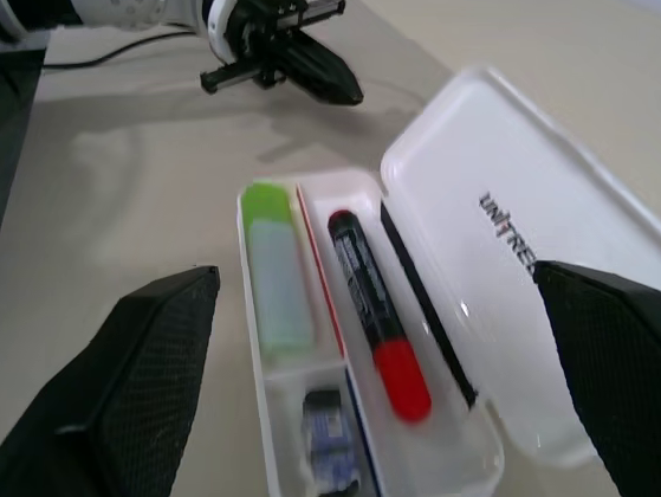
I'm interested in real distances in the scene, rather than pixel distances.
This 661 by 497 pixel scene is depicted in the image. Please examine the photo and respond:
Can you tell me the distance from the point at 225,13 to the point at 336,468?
0.967 ft

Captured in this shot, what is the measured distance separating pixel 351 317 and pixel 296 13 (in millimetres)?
216

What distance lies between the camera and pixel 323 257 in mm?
283

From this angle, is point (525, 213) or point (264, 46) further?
point (264, 46)

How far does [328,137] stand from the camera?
37.9cm

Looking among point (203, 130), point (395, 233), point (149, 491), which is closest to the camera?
point (149, 491)

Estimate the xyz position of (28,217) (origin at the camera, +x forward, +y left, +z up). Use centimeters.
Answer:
(30.0, 19.3, 2.0)

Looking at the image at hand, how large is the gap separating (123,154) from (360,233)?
20.2cm

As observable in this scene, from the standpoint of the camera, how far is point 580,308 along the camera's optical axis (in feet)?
0.274

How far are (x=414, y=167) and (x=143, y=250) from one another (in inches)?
6.83

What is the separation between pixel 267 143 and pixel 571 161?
0.233 metres

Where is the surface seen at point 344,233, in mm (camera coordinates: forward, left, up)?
(273, -8, 9)

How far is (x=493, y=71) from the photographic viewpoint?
261 millimetres

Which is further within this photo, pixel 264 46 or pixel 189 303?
pixel 264 46

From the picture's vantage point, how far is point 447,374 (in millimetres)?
222

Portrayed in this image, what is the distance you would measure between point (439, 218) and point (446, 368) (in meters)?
0.088

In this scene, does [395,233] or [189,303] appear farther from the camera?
[395,233]

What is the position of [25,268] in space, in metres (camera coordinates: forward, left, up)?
(0.269, 0.175, -0.011)

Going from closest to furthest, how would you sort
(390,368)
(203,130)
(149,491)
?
(149,491)
(390,368)
(203,130)

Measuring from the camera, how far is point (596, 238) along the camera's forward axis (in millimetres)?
194

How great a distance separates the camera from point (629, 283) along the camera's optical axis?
0.256 feet

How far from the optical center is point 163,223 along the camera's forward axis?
300mm

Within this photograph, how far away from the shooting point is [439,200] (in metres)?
0.272
